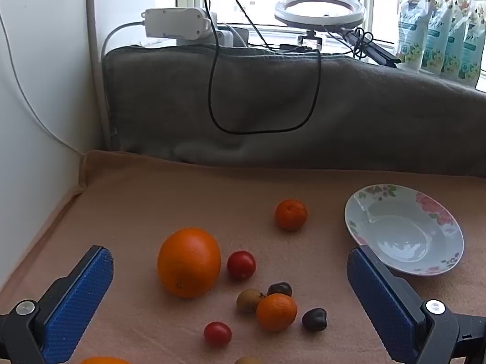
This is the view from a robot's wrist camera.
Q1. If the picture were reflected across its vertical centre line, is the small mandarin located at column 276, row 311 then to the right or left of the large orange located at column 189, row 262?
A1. left

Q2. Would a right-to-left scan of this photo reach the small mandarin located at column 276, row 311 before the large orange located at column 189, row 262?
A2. yes

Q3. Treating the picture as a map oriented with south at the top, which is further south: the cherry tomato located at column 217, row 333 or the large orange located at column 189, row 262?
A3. the large orange

